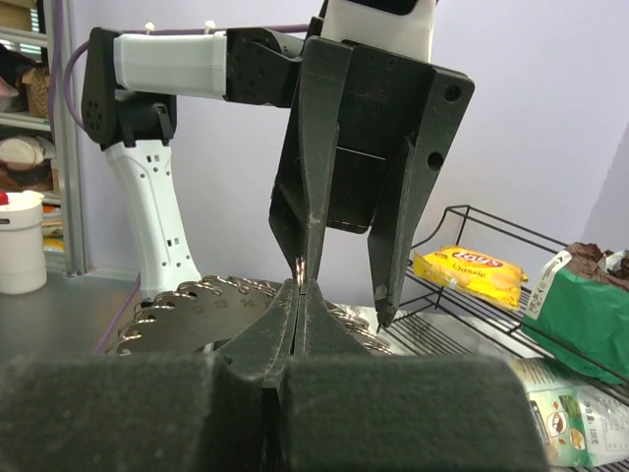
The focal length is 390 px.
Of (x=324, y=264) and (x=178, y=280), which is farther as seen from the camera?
(x=324, y=264)

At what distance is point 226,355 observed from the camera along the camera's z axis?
7.9 cm

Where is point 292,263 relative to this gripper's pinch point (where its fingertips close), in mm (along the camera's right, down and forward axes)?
(-6, -7, 43)

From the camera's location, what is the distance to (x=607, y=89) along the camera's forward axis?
727 millimetres

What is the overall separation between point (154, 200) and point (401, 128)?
14.08 inches

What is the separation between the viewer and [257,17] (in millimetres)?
638

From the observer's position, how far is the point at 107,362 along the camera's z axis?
35mm

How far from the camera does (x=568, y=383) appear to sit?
0.508m

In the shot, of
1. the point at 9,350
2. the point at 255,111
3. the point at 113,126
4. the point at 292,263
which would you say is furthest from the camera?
the point at 255,111

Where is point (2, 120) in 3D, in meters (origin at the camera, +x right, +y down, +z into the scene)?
(-1.570, -0.587, 1.904)

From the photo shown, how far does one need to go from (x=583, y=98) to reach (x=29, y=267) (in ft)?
3.475

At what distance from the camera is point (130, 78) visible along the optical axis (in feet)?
1.333

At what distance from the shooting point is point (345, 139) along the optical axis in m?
0.206

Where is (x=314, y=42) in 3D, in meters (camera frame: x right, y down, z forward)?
(-0.001, -0.087, 0.171)

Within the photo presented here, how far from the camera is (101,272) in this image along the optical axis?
0.771 metres

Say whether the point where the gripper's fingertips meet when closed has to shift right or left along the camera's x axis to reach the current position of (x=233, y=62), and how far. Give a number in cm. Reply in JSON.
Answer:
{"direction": "left", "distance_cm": 6.2}

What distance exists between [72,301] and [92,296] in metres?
0.033

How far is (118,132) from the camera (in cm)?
43.7

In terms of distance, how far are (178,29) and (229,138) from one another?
0.638ft

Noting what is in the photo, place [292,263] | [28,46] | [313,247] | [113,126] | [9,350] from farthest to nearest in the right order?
[28,46]
[9,350]
[113,126]
[292,263]
[313,247]

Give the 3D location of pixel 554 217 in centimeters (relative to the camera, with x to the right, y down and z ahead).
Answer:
(50.9, -4.3, 81.9)

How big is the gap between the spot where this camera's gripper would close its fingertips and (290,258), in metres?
0.048

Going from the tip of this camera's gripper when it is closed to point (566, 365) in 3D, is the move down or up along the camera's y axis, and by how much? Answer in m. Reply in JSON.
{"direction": "down", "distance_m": 0.146}

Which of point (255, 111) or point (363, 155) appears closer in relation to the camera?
point (363, 155)

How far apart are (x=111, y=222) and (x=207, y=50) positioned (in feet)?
1.764

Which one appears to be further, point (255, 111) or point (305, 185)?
point (255, 111)

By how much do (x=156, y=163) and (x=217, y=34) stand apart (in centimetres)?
20.1
